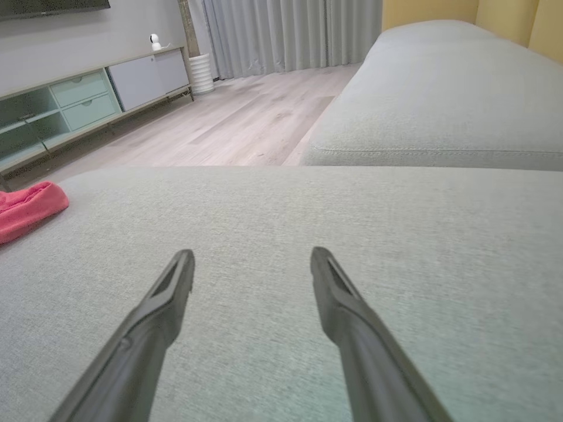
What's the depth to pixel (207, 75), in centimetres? 320.9 cm.
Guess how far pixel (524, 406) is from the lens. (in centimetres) 12.7 cm.
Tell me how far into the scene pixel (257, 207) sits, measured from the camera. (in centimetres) 29.2 cm.
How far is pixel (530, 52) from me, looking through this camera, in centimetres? 87.6 cm.
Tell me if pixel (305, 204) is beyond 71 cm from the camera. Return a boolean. False
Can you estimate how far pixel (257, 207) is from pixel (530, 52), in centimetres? 101.9 cm.
